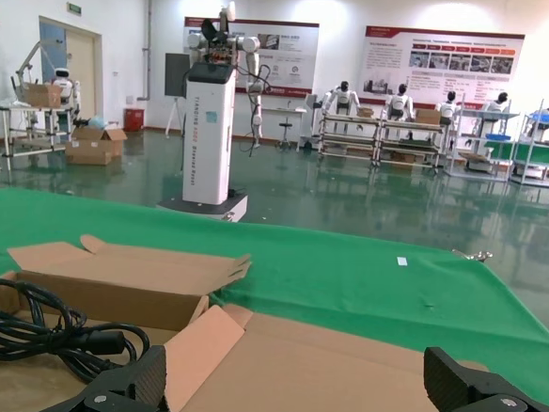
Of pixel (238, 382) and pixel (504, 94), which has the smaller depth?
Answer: pixel (238, 382)
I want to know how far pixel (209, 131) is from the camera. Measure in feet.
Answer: 8.1
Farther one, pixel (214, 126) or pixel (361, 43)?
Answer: pixel (361, 43)
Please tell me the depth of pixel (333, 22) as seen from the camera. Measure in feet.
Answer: 20.2
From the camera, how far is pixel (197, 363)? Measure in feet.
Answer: 1.1
